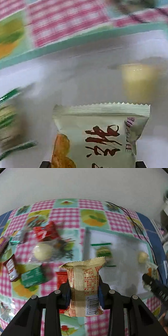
From the spot at (26, 143) to the white packet located at (100, 160) it is 132 mm.
The spot at (151, 118) is at a depth of 203 mm.
From where the picture was taken, the white packet located at (100, 160) is about 102 mm away.
Checking the spot at (53, 89) against the spot at (26, 143), the farther from the camera turns out to be the spot at (53, 89).
